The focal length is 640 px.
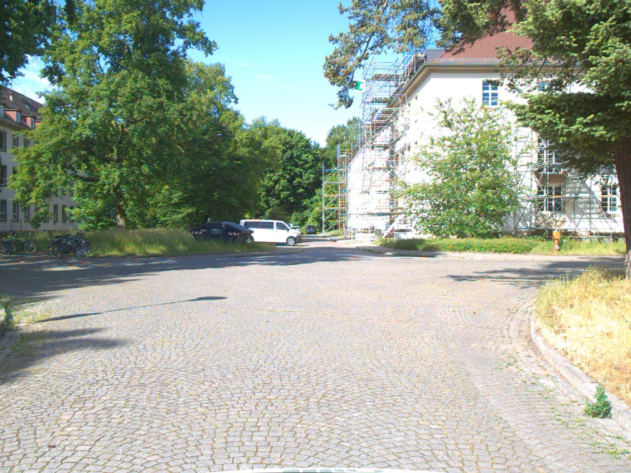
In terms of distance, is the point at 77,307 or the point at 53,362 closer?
the point at 53,362

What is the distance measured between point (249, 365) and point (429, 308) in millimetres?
5439

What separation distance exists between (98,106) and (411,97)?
80.7 feet

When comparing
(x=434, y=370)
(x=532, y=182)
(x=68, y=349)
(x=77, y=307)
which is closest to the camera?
(x=434, y=370)

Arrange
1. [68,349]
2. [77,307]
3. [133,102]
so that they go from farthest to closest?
[133,102]
[77,307]
[68,349]

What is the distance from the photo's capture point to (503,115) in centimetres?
4474

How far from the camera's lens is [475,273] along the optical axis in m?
19.6

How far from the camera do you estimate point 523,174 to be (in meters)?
44.8

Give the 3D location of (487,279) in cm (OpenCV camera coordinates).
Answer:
(471, 113, 1759)

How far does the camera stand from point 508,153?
3718 cm

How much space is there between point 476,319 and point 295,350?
389cm

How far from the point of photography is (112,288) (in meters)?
15.3

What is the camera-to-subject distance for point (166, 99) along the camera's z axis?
50871 mm

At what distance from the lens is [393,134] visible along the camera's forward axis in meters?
57.7

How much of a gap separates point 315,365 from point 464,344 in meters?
2.32

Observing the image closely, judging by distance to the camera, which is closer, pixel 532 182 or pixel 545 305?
pixel 545 305

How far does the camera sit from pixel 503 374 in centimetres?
673

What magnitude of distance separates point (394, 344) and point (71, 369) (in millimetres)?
3883

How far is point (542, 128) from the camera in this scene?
10871 mm

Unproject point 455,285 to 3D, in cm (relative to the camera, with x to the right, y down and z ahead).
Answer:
(350, 117, 1605)

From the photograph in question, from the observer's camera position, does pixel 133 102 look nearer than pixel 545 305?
No

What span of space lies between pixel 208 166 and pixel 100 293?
53855 mm

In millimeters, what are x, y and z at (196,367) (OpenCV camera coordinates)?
(-1271, 1342, 6798)
